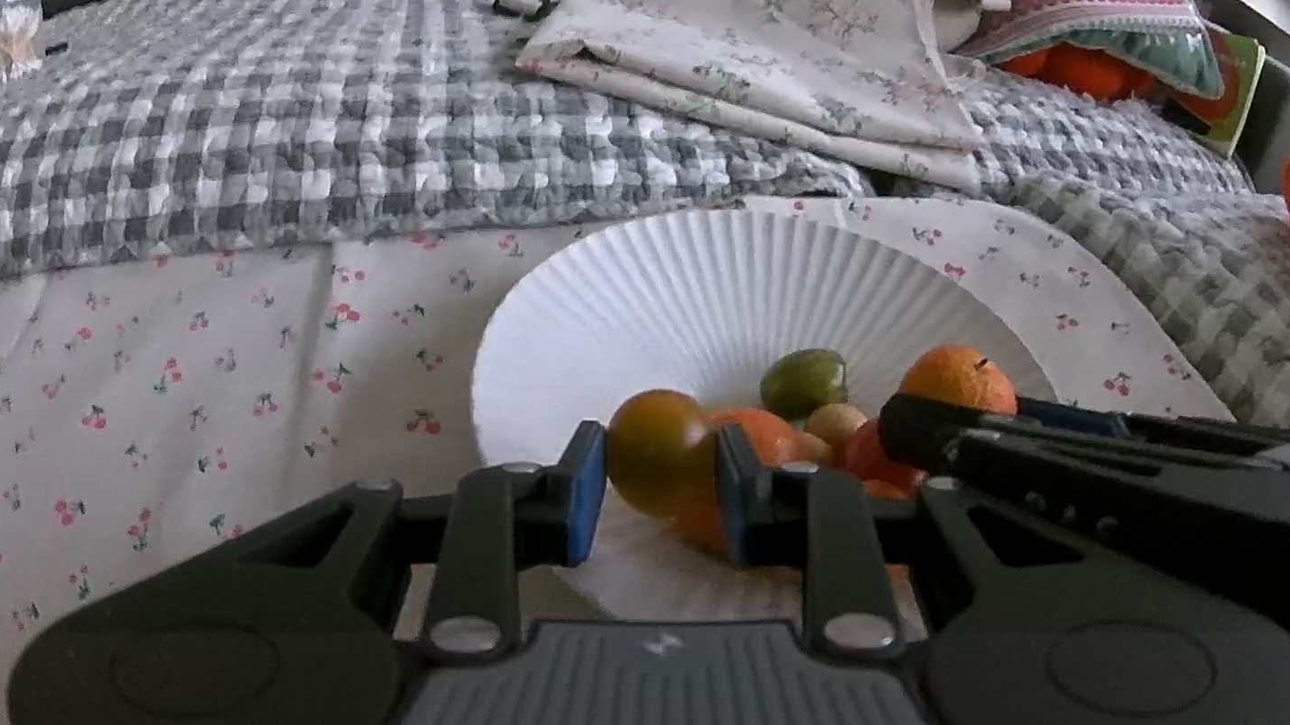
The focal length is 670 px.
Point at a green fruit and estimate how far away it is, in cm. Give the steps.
Location: (807, 380)
Edge pixels: (762, 399), (846, 366)
Size in pixels = sqrt((846 - 762)^2 + (399 - 366)^2) = 90 px
True size: about 3.5 cm
Depth = focal length * true size / size in pixels = 670 * 3.5 / 90 = 26.1 cm
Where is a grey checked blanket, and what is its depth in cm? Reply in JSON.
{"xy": [248, 112], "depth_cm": 32.0}
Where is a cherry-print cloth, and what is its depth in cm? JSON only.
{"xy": [138, 412], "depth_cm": 21.4}
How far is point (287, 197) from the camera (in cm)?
30.9
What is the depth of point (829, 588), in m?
0.067
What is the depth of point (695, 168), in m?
0.371
